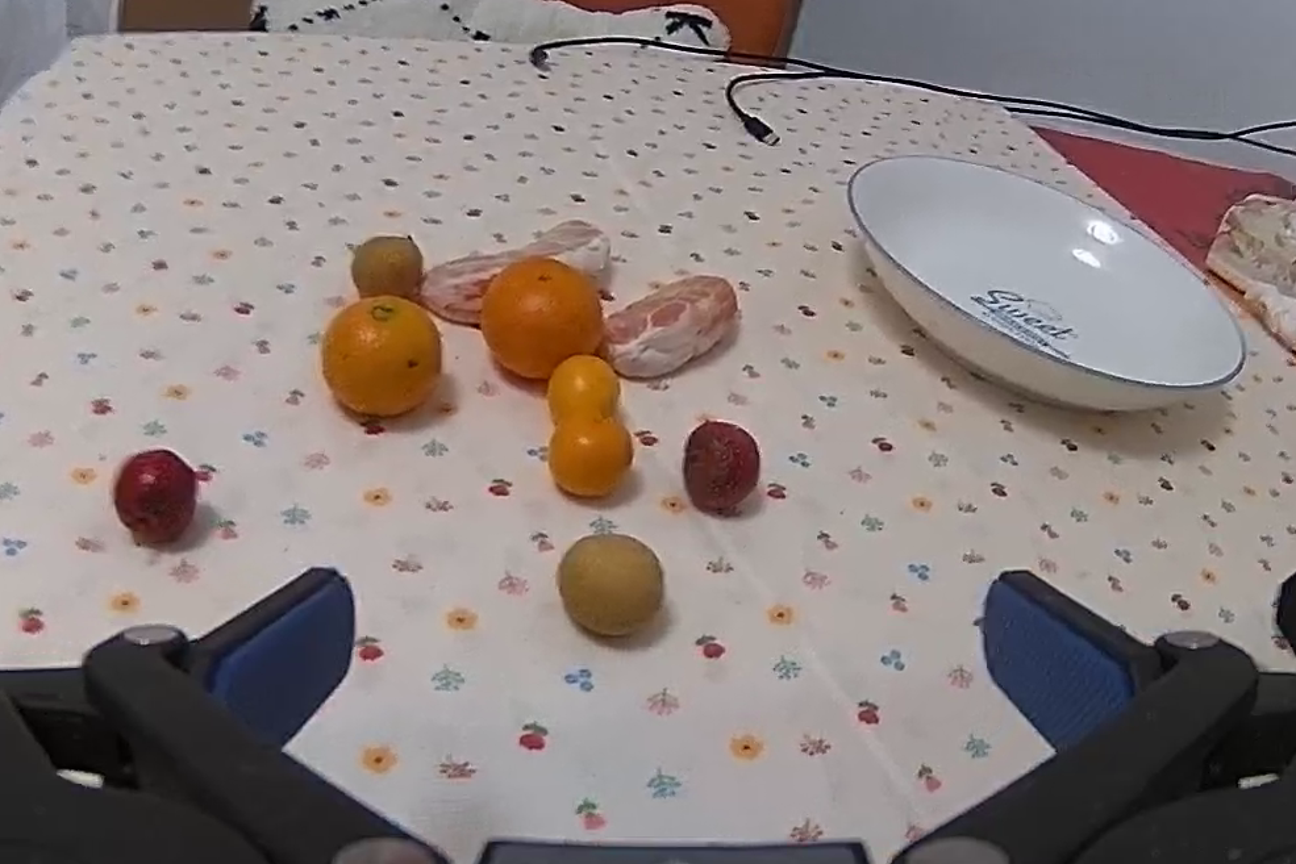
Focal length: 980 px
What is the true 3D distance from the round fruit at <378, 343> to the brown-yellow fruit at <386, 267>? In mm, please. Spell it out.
Sixty-five millimetres
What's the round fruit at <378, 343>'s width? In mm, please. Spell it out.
Thirty-seven millimetres
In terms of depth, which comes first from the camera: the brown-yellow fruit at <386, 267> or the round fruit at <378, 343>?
The round fruit
